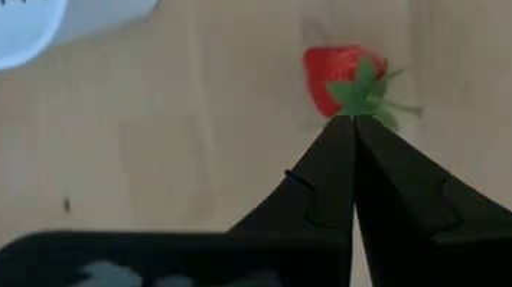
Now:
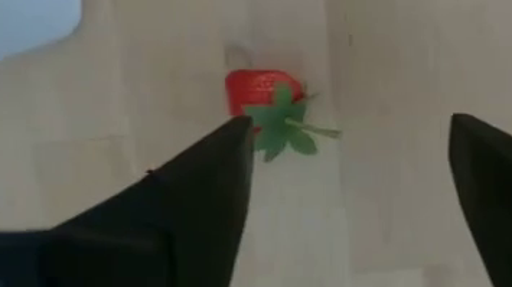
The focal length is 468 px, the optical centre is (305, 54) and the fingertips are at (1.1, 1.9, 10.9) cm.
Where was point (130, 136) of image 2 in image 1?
[208, 115]
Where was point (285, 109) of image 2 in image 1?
[366, 86]
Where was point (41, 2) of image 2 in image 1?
out of view
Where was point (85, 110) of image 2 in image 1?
[165, 88]
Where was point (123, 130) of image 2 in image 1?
[201, 109]
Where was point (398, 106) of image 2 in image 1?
[484, 83]
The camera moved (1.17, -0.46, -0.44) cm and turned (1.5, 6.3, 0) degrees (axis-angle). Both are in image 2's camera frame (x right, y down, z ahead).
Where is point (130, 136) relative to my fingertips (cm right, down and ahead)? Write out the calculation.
Same point in image 1: (208, 115)
Lens distortion: small
Without the rotation = (208, 115) rotated by (-1.5, -6.3, 0) degrees = (152, 130)
Shift in x = 152 - 130 = 22 px
Pixels from centre = 152 - 305 = -153 px
Depth = (focal length · move right - pixels from centre · move ahead) / shift = (468 · 1.17 - (-153) · (-0.44)) / 22 = (547.56 - 67.32) / 22 = 480.24 / 22 = 21.8 cm
Right of the camera = (x - centre x) · depth / focal length = (130 - 305) · 21.8 / 468 = -8.2 cm
Down from the camera = (y - centre y) · depth / focal length = (136 - 54) · 21.8 / 468 = 3.8 cm
Offset = (right, down, depth) - fingertips = (-8.2, 3.8, 21.8) - (1.1, 1.9, 10.9) = (-9.3, 1.9, 10.9) cm
Between the fingers? no
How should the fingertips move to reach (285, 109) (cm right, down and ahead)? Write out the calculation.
Same point in image 1: (366, 86)
Lens distortion: small
Without the rotation = (366, 86) rotated by (-1.5, -6.3, 0) degrees = (314, 98)
Shift in x = 314 - 285 = 29 px
Pixels from centre = 314 - 305 = 9 px
Depth = (focal length · move right - pixels from centre · move ahead) / shift = (468 · 1.17 - 9 · (-0.44)) / 29 = (547.56 - (-3.96)) / 29 = 551.52 / 29 = 19.0 cm
Right of the camera = (x - centre x) · depth / focal length = (285 - 305) · 19.0 / 468 = -0.8 cm
Down from the camera = (y - centre y) · depth / focal length = (109 - 54) · 19.0 / 468 = 2.2 cm
Offset = (right, down, depth) - fingertips = (-0.8, 2.2, 19.0) - (1.1, 1.9, 10.9) = (-1.9, 0.3, 8.1) cm
Between the fingers? no
